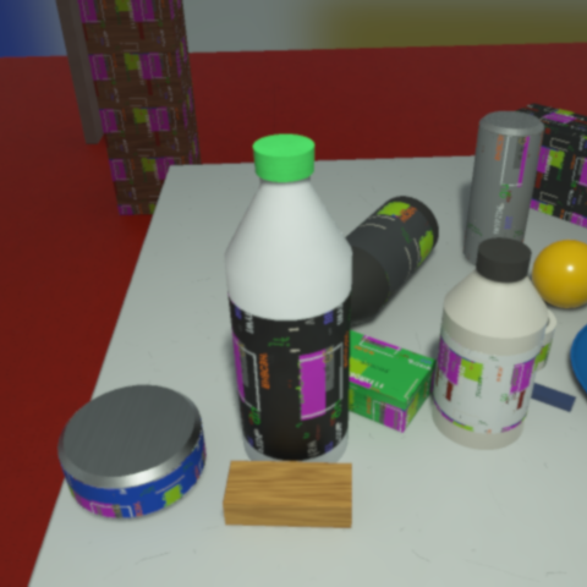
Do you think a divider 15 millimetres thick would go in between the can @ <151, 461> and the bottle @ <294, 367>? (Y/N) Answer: Y
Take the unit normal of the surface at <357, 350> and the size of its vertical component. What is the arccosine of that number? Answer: 0 deg
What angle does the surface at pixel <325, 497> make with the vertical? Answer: 90 deg
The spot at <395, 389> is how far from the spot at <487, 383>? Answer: 63 millimetres
